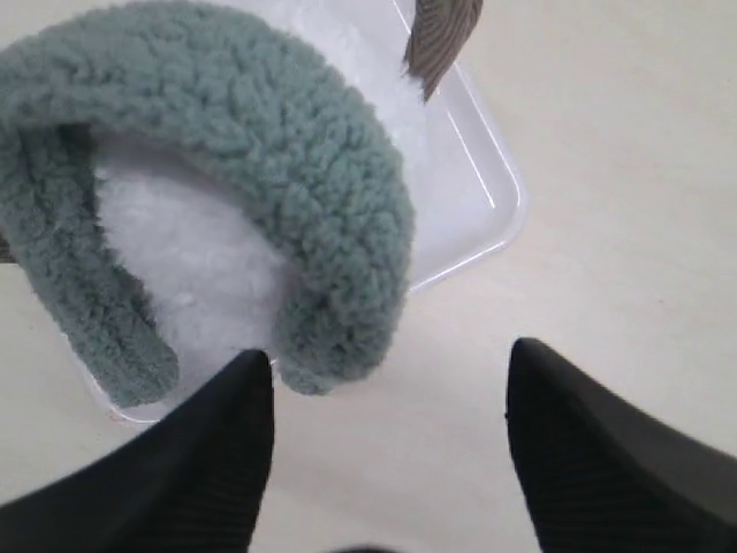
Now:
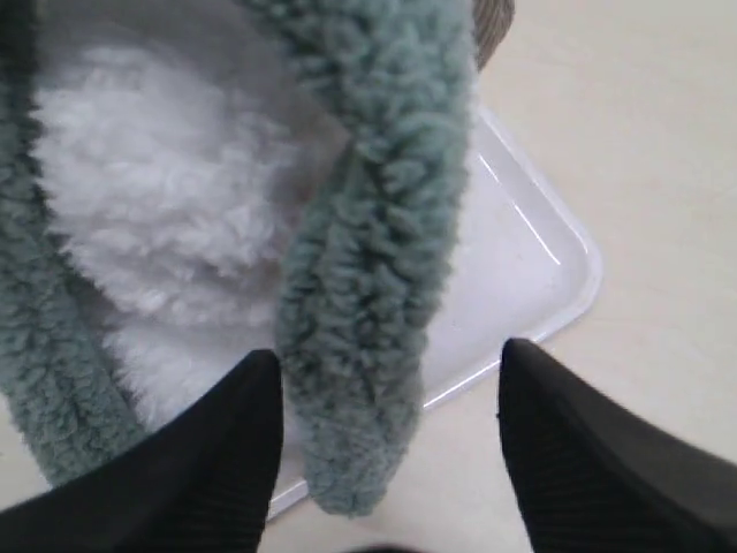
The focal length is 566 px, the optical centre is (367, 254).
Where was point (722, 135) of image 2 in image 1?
[657, 90]
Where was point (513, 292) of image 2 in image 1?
[453, 225]
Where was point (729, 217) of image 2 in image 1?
[642, 169]
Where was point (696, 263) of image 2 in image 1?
[604, 208]
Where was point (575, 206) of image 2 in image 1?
[517, 151]
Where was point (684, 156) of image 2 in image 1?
[619, 108]
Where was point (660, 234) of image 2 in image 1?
[582, 181]
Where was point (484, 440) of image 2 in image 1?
[414, 340]
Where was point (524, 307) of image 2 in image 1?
[460, 238]
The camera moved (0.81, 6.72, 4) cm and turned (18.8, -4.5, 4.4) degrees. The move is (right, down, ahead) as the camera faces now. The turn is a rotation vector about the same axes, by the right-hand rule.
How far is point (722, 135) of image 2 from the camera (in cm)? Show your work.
Match in image 1: (657, 90)
Lens distortion: small
Without the rotation = (657, 90) rotated by (-18.8, 4.5, -4.4) degrees = (694, 254)
Shift in y = 254 − 135 = 119 px
Pixels from centre = 254 − 254 = 0 px
Depth = (focal length × move down − pixels from centre × move ahead) / shift = (566 × 6.72 − 0 × 4) / 119 = (3803.52 − 0) / 119 = 3803.52 / 119 = 32.0 cm
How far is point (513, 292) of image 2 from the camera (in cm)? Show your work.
Match in image 1: (453, 225)
Lens distortion: small
Without the rotation = (453, 225) rotated by (-18.8, 4.5, -4.4) degrees = (508, 407)
Shift in y = 407 − 292 = 115 px
Pixels from centre = 407 − 254 = 153 px
Depth = (focal length × move down − pixels from centre × move ahead) / shift = (566 × 6.72 − 153 × 4) / 115 = (3803.52 − 612) / 115 = 3191.52 / 115 = 27.8 cm
